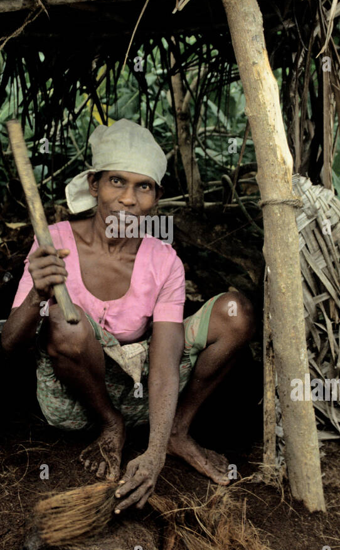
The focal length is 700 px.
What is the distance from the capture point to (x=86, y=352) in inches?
94.2

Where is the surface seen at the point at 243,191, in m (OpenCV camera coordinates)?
(0.43, -0.49, 4.10)

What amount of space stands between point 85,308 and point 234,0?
1.22 meters

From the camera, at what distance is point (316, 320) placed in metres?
2.89

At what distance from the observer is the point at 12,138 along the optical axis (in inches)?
77.7

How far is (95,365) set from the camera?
2.45 meters

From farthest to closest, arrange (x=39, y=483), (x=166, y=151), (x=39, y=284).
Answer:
1. (x=166, y=151)
2. (x=39, y=483)
3. (x=39, y=284)

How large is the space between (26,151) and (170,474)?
1.34 meters

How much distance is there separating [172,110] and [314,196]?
1.18m

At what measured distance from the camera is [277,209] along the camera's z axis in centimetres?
237

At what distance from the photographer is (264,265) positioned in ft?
11.9

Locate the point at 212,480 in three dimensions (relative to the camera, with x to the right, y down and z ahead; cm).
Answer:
(16, 77, 265)

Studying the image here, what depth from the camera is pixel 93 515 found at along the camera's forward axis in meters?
2.11

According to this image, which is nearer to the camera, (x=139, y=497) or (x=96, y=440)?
(x=139, y=497)

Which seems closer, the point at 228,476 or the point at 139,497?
the point at 139,497

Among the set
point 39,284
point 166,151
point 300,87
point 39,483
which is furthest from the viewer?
point 166,151

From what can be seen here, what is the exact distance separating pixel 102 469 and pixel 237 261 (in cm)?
157

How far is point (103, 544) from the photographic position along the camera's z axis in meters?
2.11

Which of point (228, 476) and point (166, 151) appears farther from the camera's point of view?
point (166, 151)

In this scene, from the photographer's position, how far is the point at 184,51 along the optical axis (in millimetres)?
3275

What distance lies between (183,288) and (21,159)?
983 millimetres

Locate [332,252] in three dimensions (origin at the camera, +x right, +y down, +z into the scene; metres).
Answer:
(0.63, -0.09, 2.75)

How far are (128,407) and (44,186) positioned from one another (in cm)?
194
